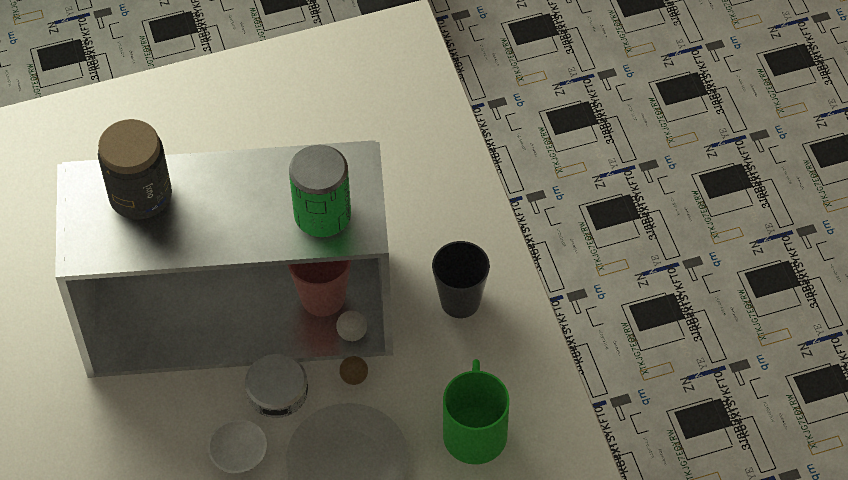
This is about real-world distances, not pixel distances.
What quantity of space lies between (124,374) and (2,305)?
214 mm

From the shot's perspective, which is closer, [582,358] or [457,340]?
[457,340]

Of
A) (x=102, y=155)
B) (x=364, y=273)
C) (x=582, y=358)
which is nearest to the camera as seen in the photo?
(x=102, y=155)

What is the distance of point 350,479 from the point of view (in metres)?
2.701

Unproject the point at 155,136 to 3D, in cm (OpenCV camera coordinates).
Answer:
(-33.7, -13.0, 252.6)

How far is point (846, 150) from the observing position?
410.4cm

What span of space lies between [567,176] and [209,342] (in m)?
1.427

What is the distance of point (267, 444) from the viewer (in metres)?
2.734

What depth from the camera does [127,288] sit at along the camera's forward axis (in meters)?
2.853

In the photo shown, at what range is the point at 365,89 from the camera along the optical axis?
3.046 metres

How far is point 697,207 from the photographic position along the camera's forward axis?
4.034 m

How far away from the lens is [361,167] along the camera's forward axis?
8.670 feet

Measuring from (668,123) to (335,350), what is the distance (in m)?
1.536

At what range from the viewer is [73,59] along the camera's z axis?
13.920 feet

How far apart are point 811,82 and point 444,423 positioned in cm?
179.9

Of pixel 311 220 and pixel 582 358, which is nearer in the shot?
pixel 311 220

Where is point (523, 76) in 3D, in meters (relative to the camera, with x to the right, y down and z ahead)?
(0.208, -0.342, 4.210)
